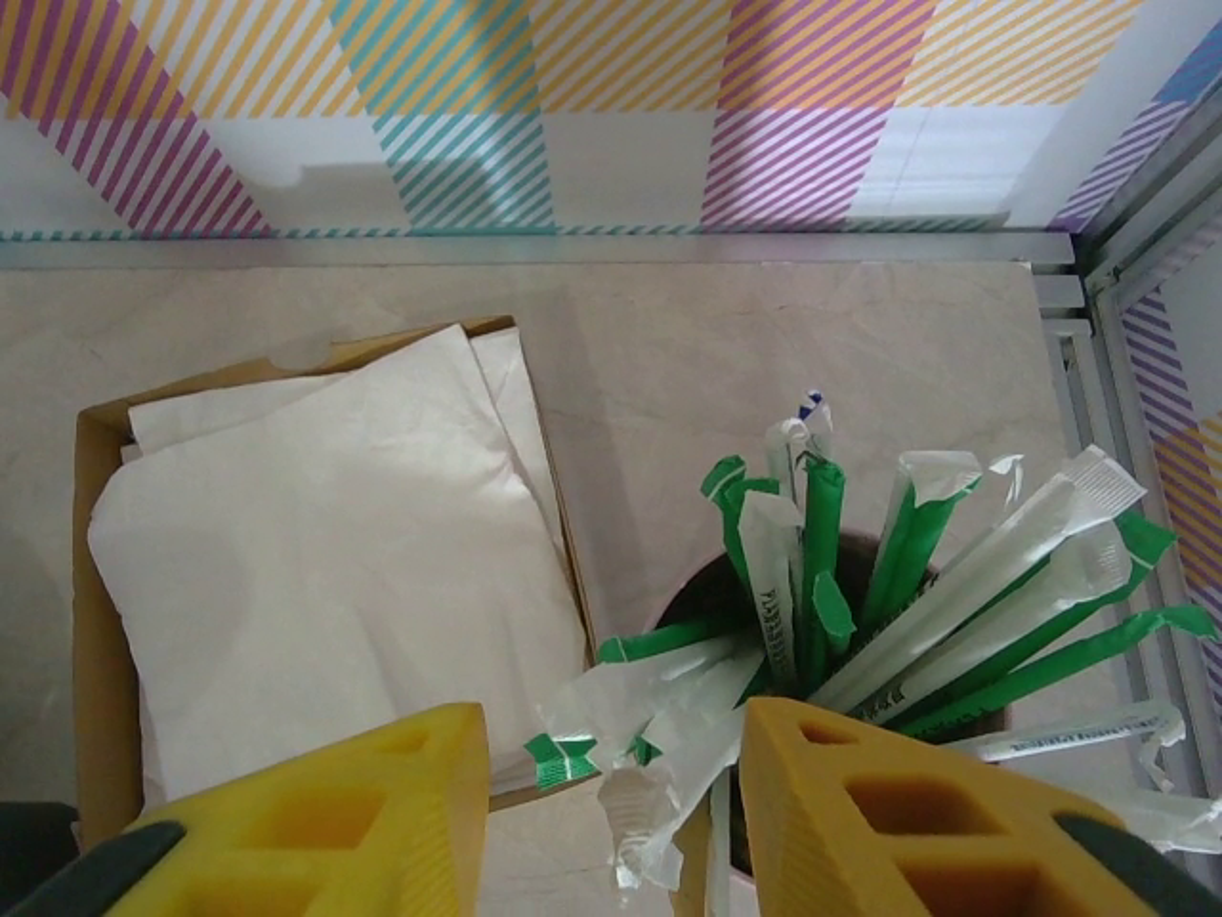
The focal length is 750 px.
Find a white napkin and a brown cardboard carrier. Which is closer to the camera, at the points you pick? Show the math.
White napkin: pixel (329, 568), depth ≈ 35.2 cm
Brown cardboard carrier: pixel (107, 791), depth ≈ 31.0 cm
Comparison: 31.0 < 35.2
Closer: brown cardboard carrier
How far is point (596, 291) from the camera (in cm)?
43.3
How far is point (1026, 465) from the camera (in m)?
0.394
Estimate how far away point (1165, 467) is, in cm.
42.2
